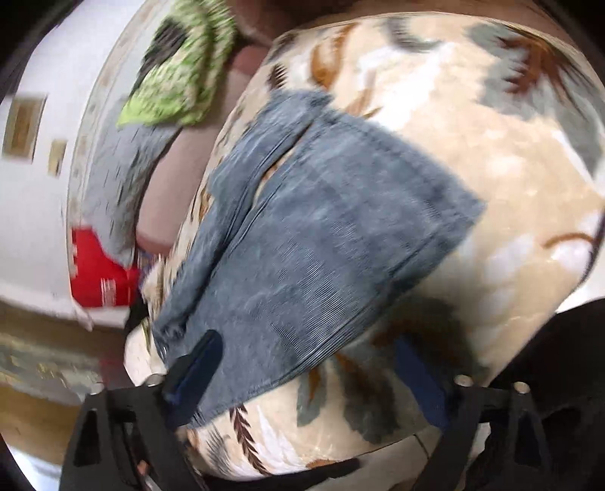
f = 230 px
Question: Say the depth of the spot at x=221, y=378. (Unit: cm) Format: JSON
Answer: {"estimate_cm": 24.9}

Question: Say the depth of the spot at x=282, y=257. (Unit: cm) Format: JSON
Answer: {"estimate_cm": 19.5}

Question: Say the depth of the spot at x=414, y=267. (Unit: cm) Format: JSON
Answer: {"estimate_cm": 11.5}

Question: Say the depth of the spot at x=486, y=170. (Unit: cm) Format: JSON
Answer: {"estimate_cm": 8.7}

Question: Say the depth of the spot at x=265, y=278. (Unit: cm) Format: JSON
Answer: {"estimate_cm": 21.2}

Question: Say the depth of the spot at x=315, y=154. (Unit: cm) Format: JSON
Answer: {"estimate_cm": 18.3}

